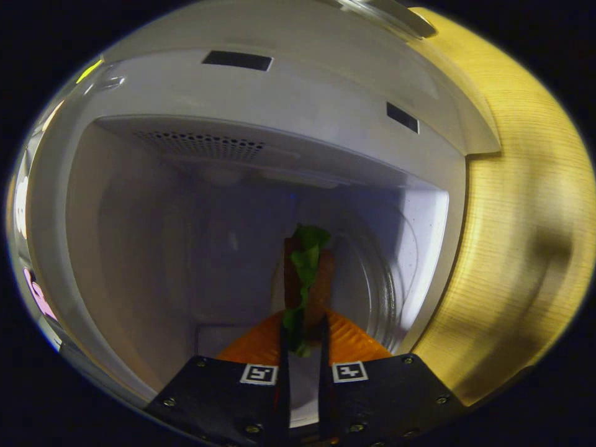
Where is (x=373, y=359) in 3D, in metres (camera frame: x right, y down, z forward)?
(0.035, 0.072, 0.066)

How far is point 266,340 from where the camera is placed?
0.088m

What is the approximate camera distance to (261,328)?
0.331ft

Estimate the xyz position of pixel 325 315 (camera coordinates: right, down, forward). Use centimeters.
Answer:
(1.7, 6.5, 11.2)

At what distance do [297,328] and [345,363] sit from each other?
0.154ft

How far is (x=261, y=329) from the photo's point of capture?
0.328ft

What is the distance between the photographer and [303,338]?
0.101 meters

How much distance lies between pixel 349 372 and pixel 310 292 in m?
0.060

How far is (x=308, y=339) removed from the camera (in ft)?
0.333

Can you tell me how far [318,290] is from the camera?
4.40 inches

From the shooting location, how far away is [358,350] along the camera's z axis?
0.076 meters

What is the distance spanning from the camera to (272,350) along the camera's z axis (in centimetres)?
7.9

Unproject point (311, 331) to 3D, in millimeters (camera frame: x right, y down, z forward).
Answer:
(8, 74, 104)

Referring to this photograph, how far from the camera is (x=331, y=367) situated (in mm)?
61
